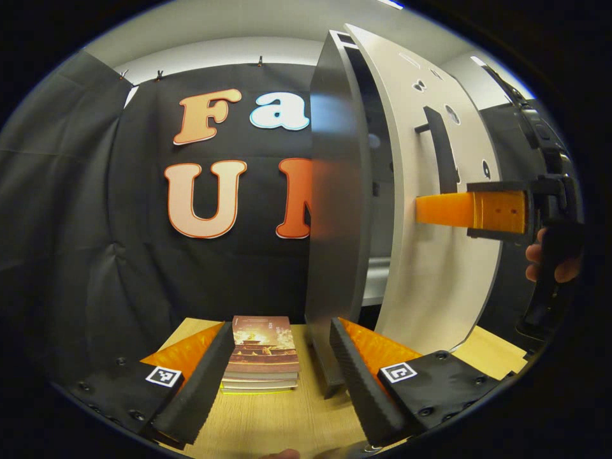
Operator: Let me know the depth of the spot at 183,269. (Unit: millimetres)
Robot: Around 669 mm.
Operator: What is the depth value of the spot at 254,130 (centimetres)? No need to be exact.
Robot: Around 69 cm.
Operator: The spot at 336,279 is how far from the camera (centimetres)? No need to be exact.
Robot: Around 33 cm.
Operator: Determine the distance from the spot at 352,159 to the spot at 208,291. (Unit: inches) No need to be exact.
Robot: Around 28 in.
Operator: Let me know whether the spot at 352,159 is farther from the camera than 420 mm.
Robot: No.
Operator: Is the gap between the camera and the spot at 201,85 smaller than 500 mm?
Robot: No.
